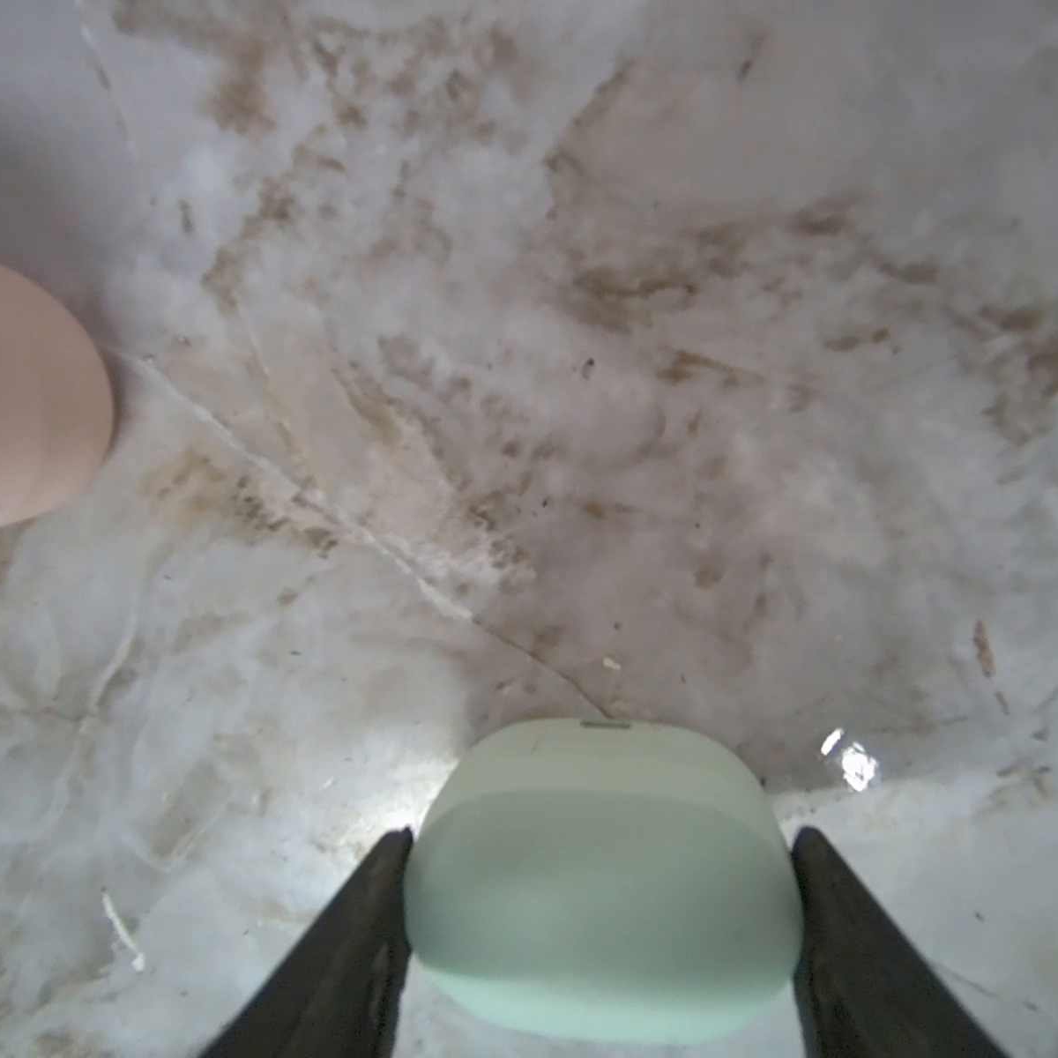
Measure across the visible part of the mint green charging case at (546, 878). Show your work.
Real span ≈ 5.5 cm
Opposite edges: (407, 873), (797, 889)
Span in pixels = sqrt((797 - 407)^2 + (889 - 873)^2) = 390 px
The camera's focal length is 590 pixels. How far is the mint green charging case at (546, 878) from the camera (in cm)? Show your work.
Depth = focal length * real span / span in pixels = 590 * 5.5 / 390 = 8.3 cm
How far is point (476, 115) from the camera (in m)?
0.088
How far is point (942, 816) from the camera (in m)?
0.106
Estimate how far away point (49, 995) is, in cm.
13.0
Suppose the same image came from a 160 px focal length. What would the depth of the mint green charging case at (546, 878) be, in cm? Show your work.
Depth = focal length * real span / span in pixels = 160 * 5.5 / 390 = 2.3 cm
